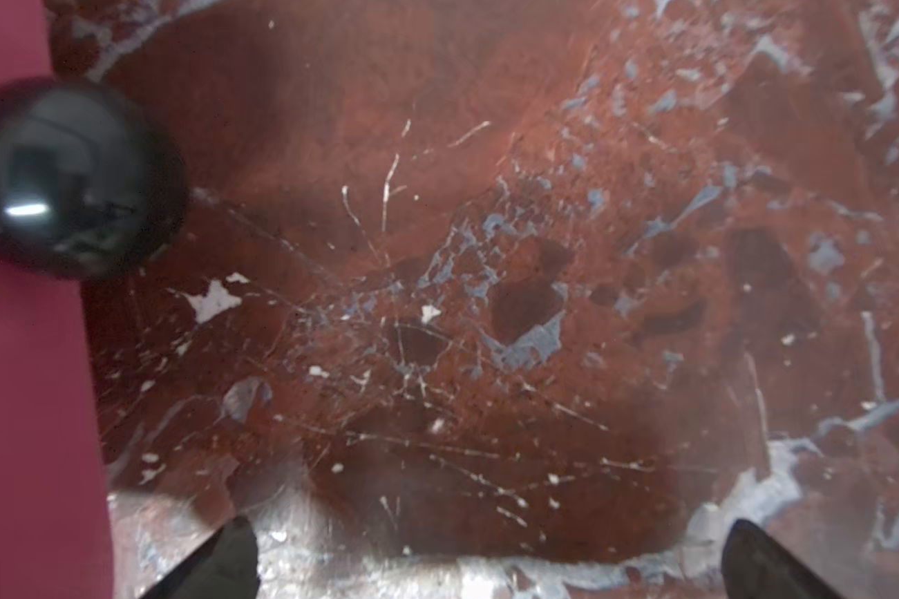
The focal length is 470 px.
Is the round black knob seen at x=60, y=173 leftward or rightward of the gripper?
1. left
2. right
1.
